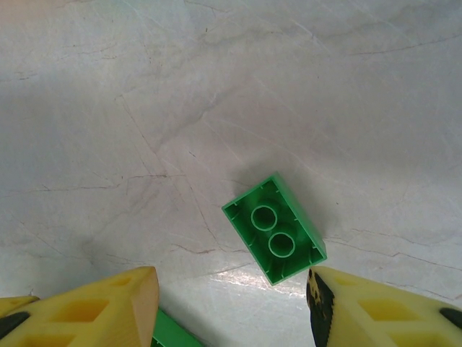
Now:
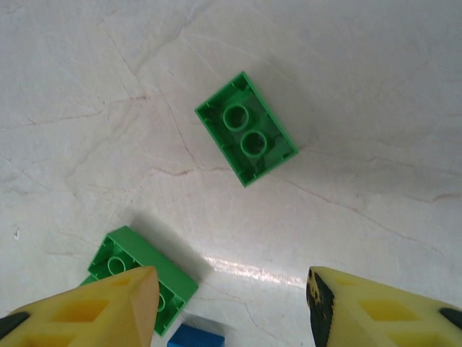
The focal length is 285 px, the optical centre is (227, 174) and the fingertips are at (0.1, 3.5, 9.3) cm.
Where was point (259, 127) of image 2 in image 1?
[287, 227]
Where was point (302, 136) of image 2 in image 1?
[326, 227]
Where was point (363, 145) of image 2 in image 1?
[387, 241]
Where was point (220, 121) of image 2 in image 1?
[247, 219]
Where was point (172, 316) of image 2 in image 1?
out of view
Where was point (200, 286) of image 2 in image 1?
out of view
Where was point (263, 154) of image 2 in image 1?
[291, 254]
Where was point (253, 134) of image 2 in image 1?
[281, 235]
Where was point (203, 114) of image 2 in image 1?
[230, 212]
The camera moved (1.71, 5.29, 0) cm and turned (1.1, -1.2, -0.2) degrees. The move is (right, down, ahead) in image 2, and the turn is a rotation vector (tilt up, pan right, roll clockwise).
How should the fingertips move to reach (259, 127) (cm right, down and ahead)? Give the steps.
Same point in image 1: (287, 227)
Lens distortion: small
Without the rotation = (287, 227) rotated by (-1.1, 1.2, 0.2) degrees = (293, 233)
Disparity in y = 233 - 127 = 106 px
Pixels from centre = 233 - 174 = 59 px
Depth = (focal length · move down - pixels from centre · move ahead) / disparity = (285 · 5.29 - 59 · 0) / 106 = (1507.65 - 0) / 106 = 1507.65 / 106 = 14.2 cm
Right of the camera = (x - centre x) · depth / focal length = (259 - 227) · 14.2 / 285 = 1.6 cm
Down from the camera = (y - centre y) · depth / focal length = (127 - 174) · 14.2 / 285 = -2.3 cm
Offset = (right, down, depth) - fingertips = (1.6, -2.3, 14.2) - (0.1, 3.5, 9.3) = (1.5, -5.8, 4.9) cm
Would closing now pinch that exact spot? no
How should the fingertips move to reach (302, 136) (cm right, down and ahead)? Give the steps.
Same point in image 1: (326, 227)
Lens distortion: small
Without the rotation = (326, 227) rotated by (-1.1, 1.2, 0.2) degrees = (333, 233)
Disparity in y = 233 - 136 = 97 px
Pixels from centre = 233 - 174 = 59 px
Depth = (focal length · move down - pixels from centre · move ahead) / disparity = (285 · 5.29 - 59 · 0) / 97 = (1507.65 - 0) / 97 = 1507.65 / 97 = 15.5 cm
Right of the camera = (x - centre x) · depth / focal length = (302 - 227) · 15.5 / 285 = 4.1 cm
Down from the camera = (y - centre y) · depth / focal length = (136 - 174) · 15.5 / 285 = -2.1 cm
Offset = (right, down, depth) - fingertips = (4.1, -2.1, 15.5) - (0.1, 3.5, 9.3) = (4.0, -5.6, 6.2) cm
Would closing now pinch that exact spot? no
